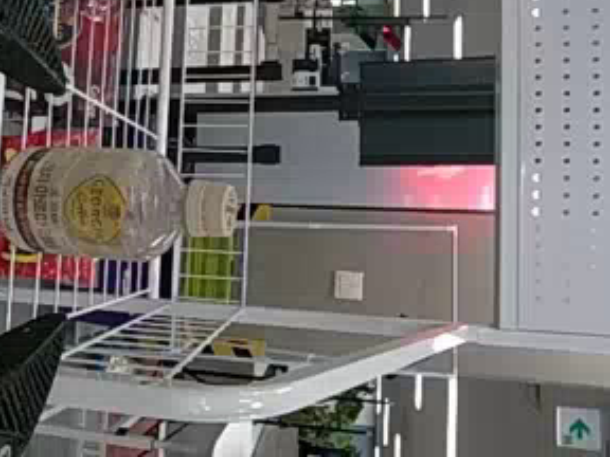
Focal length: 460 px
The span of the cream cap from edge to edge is 29 millimeters.
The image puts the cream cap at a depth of 240 millimeters.
